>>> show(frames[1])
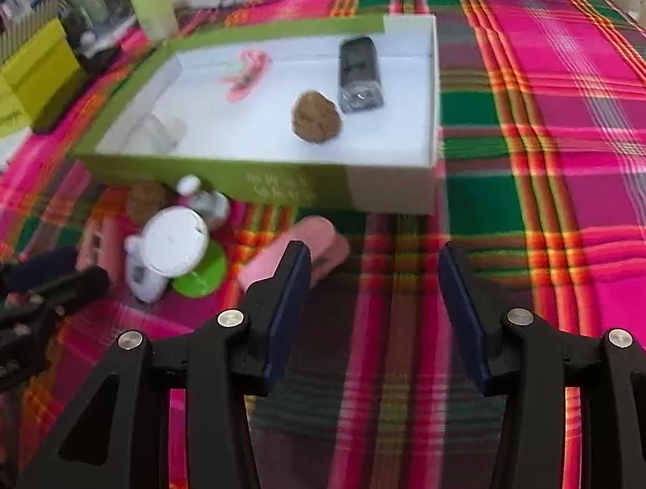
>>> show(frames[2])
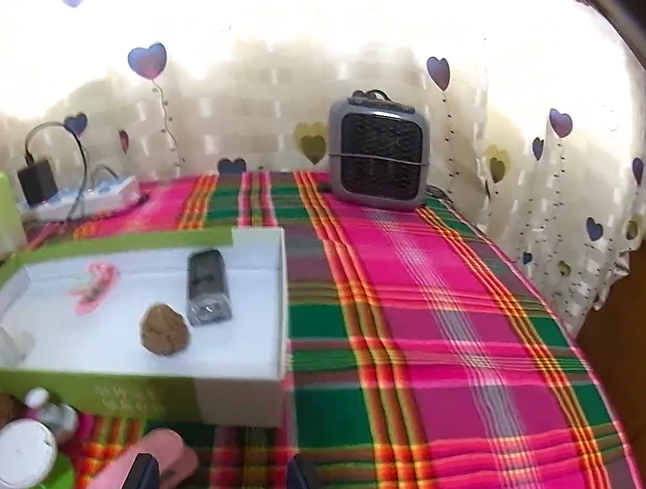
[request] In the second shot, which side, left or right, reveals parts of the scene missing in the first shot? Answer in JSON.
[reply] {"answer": "right"}
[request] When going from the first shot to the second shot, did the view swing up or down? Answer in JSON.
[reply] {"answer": "up"}
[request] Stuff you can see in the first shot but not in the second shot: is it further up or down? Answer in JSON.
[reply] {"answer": "down"}
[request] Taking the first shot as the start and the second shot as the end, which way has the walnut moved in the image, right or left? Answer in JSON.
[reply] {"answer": "left"}
